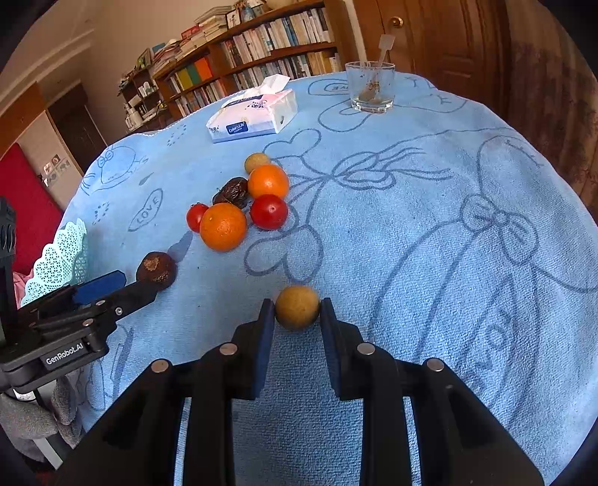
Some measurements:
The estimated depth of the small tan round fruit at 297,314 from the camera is 112 millimeters.
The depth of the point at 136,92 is 1799 millimeters.
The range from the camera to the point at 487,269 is 113 millimeters.
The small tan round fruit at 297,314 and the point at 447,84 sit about 1365 millimeters from each other.
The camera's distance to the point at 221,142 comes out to 333 millimeters.
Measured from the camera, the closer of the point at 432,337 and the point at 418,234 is the point at 432,337.
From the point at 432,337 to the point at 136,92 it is 3247 millimeters.
